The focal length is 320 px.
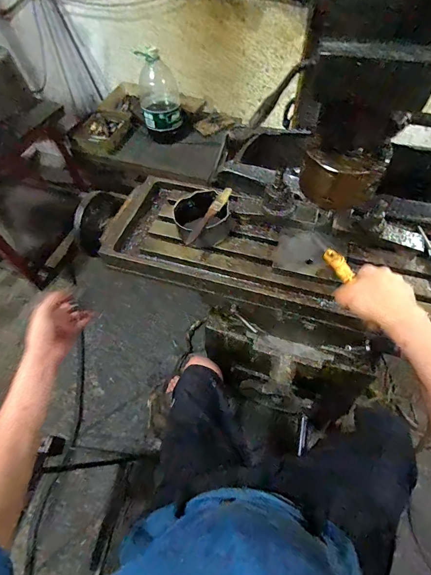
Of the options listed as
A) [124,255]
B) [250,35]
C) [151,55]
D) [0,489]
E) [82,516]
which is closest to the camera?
[0,489]

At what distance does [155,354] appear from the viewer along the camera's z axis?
1.453 meters

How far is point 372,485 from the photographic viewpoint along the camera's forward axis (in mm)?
546

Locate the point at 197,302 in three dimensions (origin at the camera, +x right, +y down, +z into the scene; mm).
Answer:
(-80, 66, 1485)

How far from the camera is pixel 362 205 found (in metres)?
0.560

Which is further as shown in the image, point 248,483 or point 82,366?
point 82,366

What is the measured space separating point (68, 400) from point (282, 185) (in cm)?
130.0

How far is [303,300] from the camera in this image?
1.881ft

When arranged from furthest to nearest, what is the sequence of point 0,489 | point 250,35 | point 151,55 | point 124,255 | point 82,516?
point 250,35 > point 151,55 > point 82,516 > point 124,255 > point 0,489

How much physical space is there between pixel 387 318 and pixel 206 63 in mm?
1675

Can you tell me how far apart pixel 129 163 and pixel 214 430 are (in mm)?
1336

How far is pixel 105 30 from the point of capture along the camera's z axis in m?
1.634

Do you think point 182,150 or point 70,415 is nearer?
point 70,415

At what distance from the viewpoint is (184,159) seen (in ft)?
4.920

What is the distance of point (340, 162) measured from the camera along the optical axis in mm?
450

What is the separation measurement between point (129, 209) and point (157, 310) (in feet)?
2.752

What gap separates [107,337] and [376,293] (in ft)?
4.200

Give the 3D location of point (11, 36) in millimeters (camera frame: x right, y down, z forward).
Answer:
(-1004, -1239, 1572)

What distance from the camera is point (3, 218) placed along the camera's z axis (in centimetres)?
193.5

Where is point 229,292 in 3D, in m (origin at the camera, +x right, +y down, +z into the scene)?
(0.027, 0.009, 0.626)

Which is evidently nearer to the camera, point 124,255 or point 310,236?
point 310,236

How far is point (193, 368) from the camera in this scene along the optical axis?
75.2cm

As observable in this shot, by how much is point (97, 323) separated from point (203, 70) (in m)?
1.353
